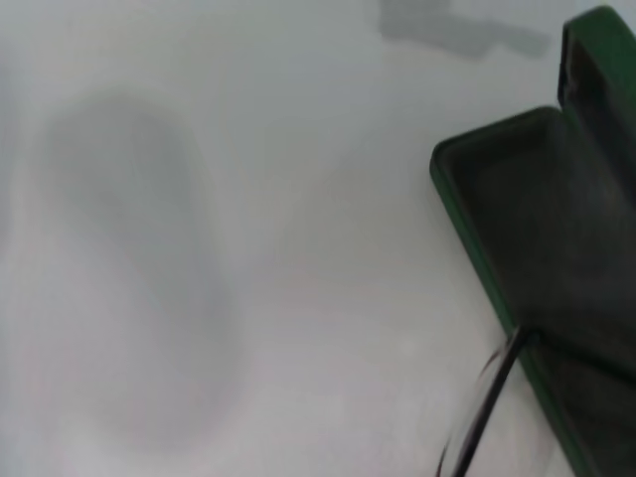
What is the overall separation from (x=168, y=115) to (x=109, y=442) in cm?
14.6

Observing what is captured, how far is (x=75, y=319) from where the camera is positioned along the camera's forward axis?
0.873ft

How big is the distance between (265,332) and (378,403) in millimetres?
56

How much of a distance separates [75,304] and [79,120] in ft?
0.293

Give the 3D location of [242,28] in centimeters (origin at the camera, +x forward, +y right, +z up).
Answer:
(29.7, -4.0, 10.4)

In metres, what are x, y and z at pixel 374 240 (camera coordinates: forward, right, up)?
(0.266, 0.022, 0.000)

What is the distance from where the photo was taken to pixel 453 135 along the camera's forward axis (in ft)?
0.898

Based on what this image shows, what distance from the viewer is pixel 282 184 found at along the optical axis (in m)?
0.270

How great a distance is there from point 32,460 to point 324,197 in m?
0.163

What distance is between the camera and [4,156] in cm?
29.0

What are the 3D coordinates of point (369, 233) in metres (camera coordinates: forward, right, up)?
(0.267, 0.020, 0.003)

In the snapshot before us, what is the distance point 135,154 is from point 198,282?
6.7 cm

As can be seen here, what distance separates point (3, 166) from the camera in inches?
11.37

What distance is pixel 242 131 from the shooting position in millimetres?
279

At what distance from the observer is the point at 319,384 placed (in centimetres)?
25.3

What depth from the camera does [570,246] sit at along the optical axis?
0.811ft

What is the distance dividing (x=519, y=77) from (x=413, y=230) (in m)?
0.089

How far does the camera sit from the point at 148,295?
26.7 cm
